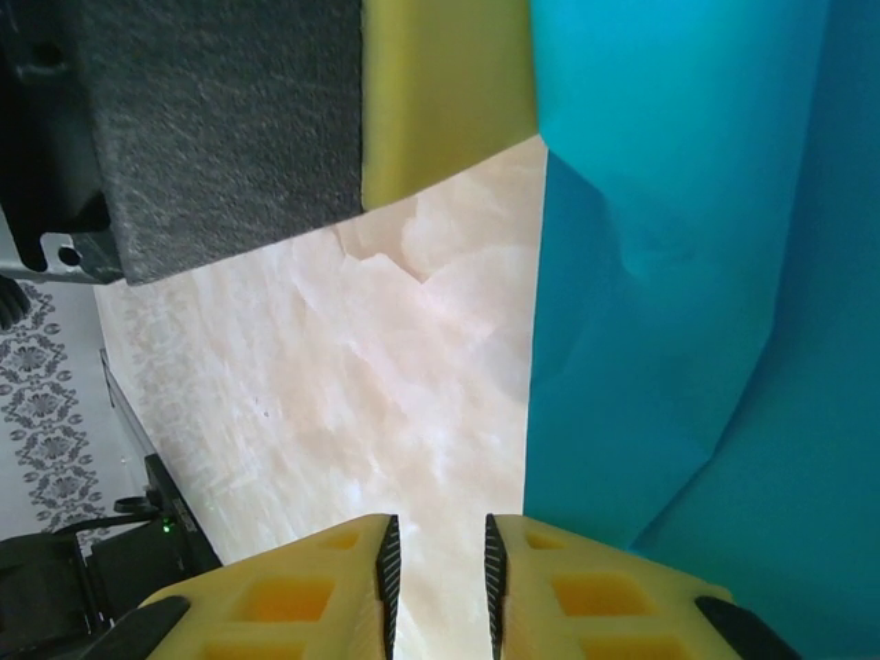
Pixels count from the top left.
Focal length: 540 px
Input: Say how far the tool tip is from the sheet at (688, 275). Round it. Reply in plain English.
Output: Measured at the fingertips, my distance to the sheet at (688, 275) is 6cm.
